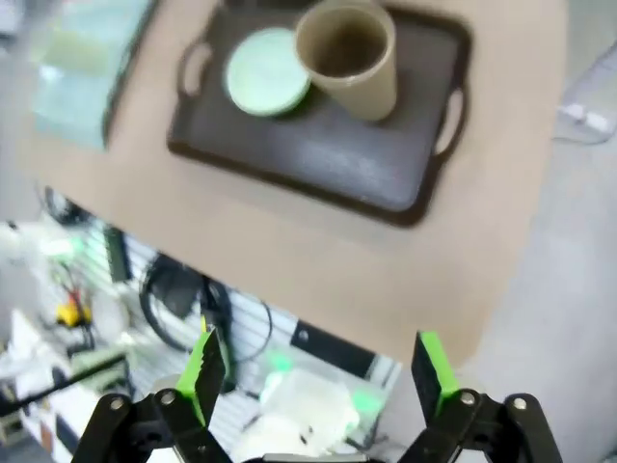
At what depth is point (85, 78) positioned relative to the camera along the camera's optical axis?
57.3 cm

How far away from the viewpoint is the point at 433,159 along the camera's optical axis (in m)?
0.393

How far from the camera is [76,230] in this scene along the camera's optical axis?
0.787m

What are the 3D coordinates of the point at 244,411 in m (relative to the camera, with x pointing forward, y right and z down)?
(0.655, -0.143, 0.355)

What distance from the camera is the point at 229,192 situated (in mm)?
483

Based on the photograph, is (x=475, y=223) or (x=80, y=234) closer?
(x=475, y=223)

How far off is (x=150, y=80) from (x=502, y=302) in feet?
4.335

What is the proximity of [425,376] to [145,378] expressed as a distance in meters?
0.841

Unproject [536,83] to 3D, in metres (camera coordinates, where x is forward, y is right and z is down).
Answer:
(0.346, 0.280, -0.196)

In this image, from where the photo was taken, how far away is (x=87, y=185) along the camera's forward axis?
0.587 meters

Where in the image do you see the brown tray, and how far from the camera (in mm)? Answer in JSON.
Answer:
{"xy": [328, 155], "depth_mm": 434}

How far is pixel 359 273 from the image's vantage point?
0.433 metres

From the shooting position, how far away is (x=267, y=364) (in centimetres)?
63.8

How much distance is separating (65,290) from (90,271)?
0.474 ft

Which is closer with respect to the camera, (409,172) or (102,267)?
(409,172)

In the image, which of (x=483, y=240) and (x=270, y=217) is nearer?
(x=483, y=240)

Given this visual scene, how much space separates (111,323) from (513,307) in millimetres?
1333

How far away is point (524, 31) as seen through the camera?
1.127 ft
